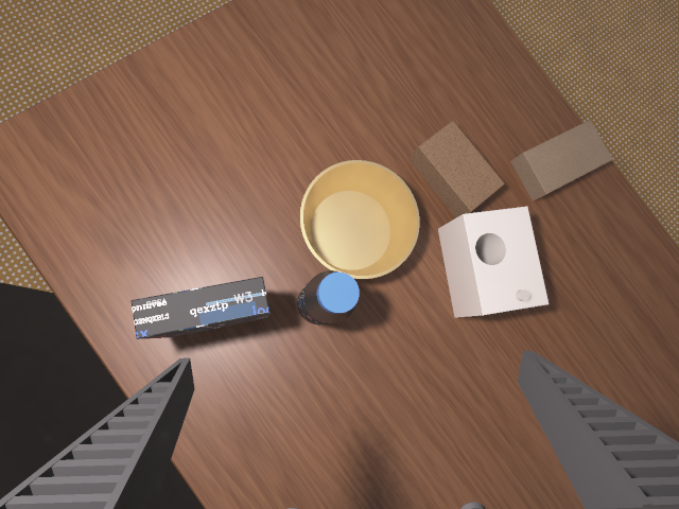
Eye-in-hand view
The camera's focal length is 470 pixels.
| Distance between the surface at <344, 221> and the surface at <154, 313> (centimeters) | 21.5cm |
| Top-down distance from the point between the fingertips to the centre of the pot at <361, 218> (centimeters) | 12.8cm |
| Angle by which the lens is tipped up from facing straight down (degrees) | 13 degrees |
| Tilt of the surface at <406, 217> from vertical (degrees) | 13 degrees |
